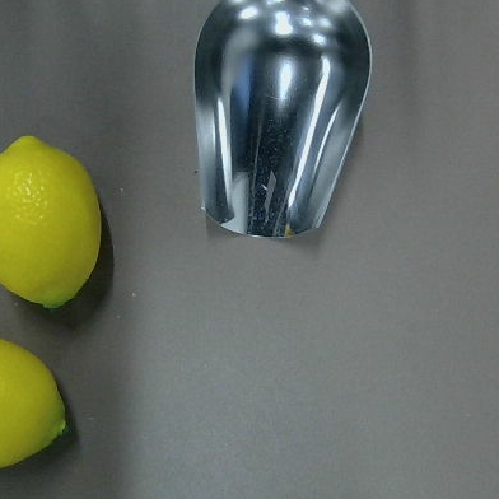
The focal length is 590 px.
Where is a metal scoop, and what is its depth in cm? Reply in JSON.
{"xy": [283, 49], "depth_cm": 32.4}
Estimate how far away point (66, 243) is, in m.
0.306
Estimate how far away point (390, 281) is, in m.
0.368
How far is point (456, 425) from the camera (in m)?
0.372
